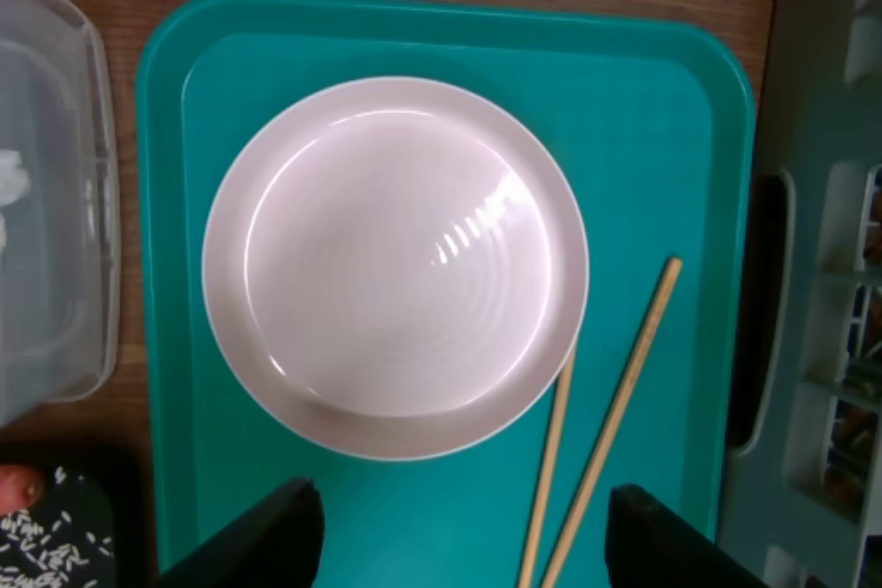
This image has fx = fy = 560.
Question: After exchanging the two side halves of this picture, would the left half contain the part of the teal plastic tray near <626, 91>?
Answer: Yes

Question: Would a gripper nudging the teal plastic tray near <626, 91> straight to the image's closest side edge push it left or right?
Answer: Right

